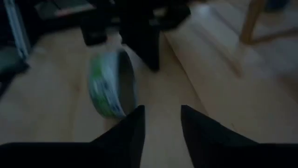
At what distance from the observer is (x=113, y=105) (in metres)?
0.15

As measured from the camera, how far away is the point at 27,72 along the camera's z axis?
0.32m

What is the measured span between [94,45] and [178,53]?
0.15 m

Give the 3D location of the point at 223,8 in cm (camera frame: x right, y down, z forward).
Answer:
(19.4, -20.2, 39.5)

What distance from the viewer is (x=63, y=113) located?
0.23 m

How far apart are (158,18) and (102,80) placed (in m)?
0.16

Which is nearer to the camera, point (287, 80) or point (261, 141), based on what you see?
point (261, 141)

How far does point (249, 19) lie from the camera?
10.11 inches

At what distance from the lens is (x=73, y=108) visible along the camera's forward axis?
0.758 ft

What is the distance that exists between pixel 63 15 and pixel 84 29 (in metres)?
0.34

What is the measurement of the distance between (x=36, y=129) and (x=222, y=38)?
1.167 feet

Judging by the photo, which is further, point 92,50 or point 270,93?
point 92,50

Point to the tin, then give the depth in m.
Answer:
(111, 84), 0.151 m

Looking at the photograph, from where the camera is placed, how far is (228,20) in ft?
1.15

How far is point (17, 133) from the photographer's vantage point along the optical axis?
0.21 m

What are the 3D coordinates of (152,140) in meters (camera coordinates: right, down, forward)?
(0.002, 0.066, 0.180)

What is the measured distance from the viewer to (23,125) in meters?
0.22

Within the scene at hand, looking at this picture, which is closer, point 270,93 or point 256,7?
point 270,93
